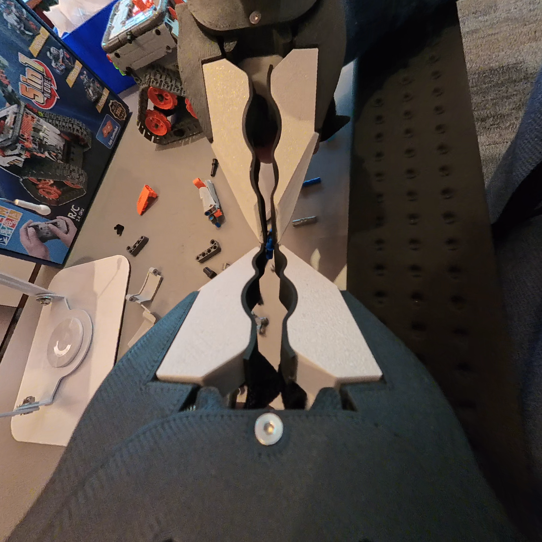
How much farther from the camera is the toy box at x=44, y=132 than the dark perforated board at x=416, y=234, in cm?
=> 15.2 centimeters
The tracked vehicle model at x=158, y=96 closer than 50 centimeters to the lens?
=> Yes
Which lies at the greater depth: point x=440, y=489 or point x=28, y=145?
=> Point x=28, y=145
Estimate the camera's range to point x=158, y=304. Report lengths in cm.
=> 27.3 centimeters
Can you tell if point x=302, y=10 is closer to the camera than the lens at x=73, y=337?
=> Yes
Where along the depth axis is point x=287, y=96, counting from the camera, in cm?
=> 12.3 centimeters
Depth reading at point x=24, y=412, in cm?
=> 25.4 centimeters
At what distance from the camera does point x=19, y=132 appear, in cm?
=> 30.6 centimeters
